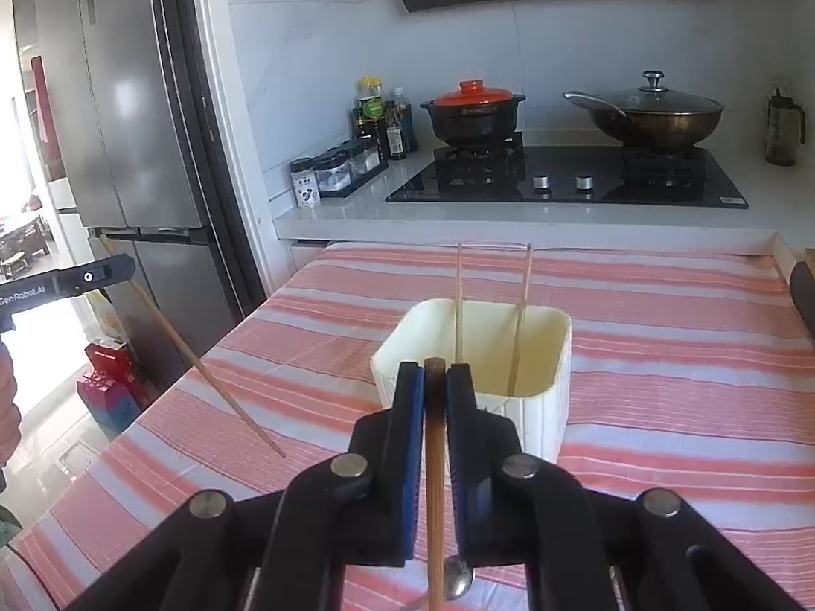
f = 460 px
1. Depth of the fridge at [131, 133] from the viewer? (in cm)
100.6cm
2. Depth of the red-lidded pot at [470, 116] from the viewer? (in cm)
98.9cm
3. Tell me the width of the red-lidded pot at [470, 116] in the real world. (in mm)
205mm
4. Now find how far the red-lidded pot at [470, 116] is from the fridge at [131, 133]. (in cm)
89.0cm
